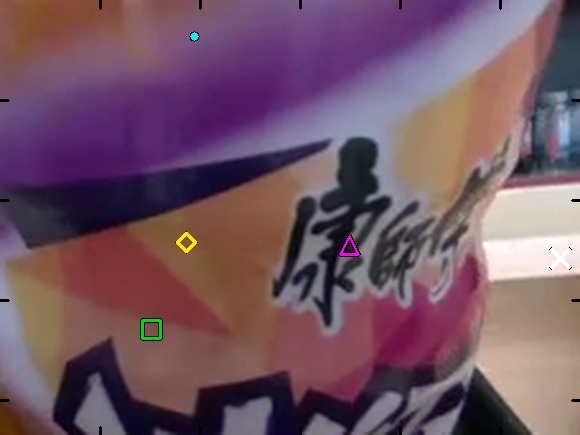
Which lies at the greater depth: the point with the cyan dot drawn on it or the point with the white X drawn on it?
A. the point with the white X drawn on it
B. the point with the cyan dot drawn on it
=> A
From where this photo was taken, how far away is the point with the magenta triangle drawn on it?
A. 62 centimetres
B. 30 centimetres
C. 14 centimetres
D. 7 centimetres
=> D
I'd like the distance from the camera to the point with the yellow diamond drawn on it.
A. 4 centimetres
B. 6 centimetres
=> B
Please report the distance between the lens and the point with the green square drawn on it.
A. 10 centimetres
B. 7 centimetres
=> B
